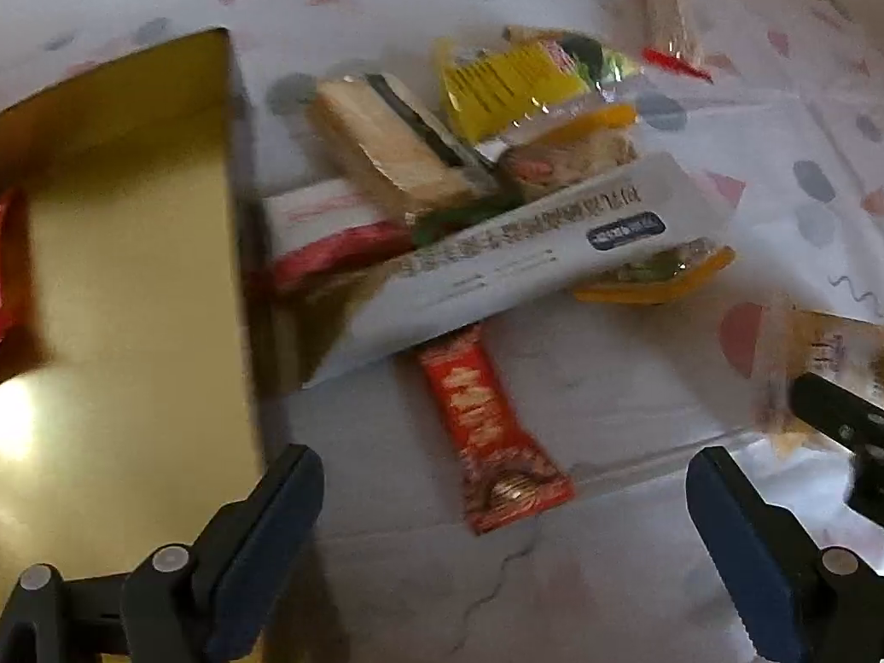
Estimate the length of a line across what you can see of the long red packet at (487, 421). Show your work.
Physical span ≈ 6.6 cm
Opposite edges: (453, 333), (525, 516)
Span in pixels = sqrt((525 - 453)^2 + (516 - 333)^2) = 197 px
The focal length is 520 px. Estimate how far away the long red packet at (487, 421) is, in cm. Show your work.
Distance = focal length * physical span / span in pixels = 520 * 6.6 / 197 = 17.4 cm
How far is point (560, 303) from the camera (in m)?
0.212
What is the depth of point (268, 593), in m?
0.073
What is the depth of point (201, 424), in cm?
17.4
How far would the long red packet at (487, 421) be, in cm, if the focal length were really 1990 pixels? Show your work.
Distance = focal length * physical span / span in pixels = 1990 * 6.6 / 197 = 66.7 cm
